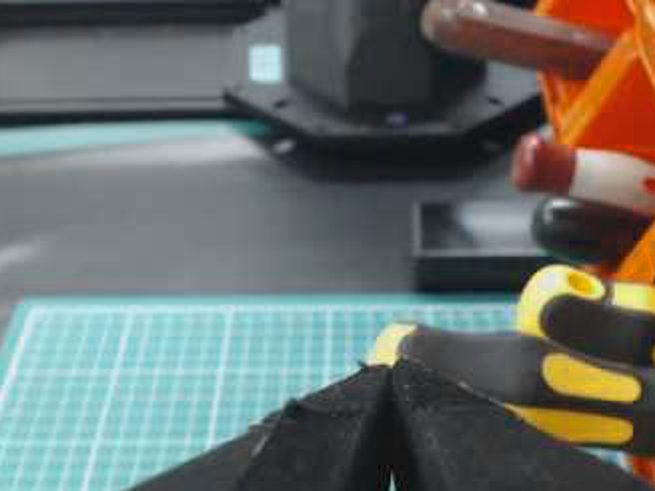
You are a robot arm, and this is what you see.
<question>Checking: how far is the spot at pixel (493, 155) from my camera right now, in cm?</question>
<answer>Roughly 73.4 cm</answer>
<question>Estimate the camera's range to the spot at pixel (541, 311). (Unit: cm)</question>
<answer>Roughly 33.0 cm</answer>
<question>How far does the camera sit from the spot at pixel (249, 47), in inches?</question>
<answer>Roughly 31.8 in</answer>
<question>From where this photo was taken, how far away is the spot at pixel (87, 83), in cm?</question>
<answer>Roughly 83.6 cm</answer>
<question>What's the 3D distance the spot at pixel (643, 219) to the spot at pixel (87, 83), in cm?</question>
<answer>Roughly 52.8 cm</answer>
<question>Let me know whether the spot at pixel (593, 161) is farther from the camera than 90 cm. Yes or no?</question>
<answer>No</answer>
